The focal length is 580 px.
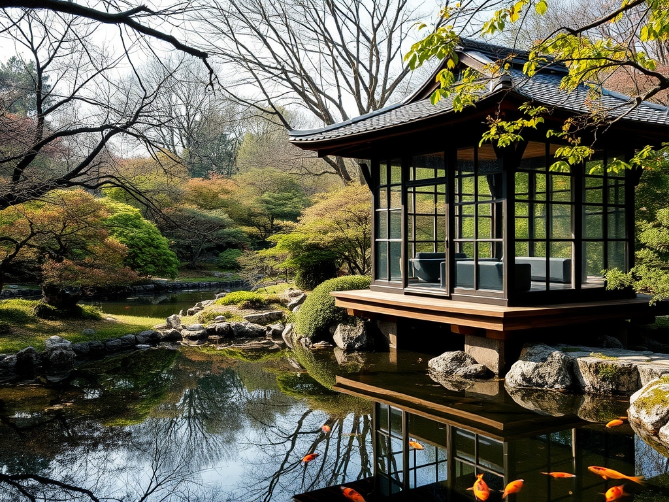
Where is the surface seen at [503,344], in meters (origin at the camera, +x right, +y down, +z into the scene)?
(2.07, 1.15, 7.00)

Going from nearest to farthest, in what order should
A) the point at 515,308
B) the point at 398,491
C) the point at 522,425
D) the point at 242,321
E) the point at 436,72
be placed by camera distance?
1. the point at 398,491
2. the point at 522,425
3. the point at 515,308
4. the point at 436,72
5. the point at 242,321

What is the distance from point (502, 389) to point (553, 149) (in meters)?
3.19

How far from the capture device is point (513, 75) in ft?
25.4

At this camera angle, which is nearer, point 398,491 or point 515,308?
point 398,491

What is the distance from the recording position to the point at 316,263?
13.5 metres

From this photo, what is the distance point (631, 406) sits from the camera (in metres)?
5.23

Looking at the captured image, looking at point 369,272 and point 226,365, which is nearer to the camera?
point 226,365

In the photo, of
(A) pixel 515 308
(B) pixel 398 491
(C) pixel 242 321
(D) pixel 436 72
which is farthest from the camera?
(C) pixel 242 321

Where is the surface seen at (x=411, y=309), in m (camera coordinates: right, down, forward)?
(1.04, 0.79, 7.76)

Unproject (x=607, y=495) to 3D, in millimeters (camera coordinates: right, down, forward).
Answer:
(1713, 1536, 3579)

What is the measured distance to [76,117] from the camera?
8.95 m

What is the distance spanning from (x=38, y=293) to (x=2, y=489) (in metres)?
16.1

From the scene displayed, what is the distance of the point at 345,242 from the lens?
13084 millimetres

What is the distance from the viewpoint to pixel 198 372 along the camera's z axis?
318 inches

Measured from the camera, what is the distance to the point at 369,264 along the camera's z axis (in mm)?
13312

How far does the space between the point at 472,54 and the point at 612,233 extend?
124 inches

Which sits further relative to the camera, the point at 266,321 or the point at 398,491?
the point at 266,321

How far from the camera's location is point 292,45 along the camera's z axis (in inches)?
673

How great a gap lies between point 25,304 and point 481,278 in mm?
7797

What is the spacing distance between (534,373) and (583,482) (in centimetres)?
262

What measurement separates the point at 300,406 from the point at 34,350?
4677 mm

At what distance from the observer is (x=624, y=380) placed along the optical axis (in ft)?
19.5
